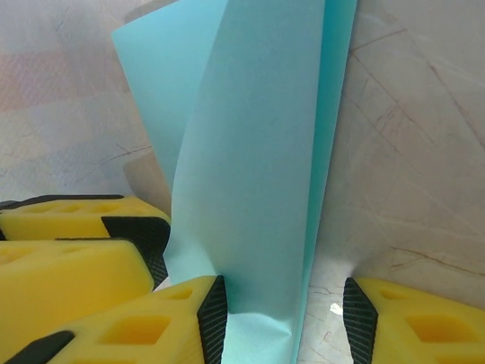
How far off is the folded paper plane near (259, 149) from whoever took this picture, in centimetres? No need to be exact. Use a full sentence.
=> In this image, the depth of the folded paper plane near (259, 149) is roughly 8 cm.
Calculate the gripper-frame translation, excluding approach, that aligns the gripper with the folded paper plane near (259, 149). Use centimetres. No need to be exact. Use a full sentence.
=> The gripper is lined up with the folded paper plane near (259, 149) once it moves 1 cm to the left and 4 cm up.
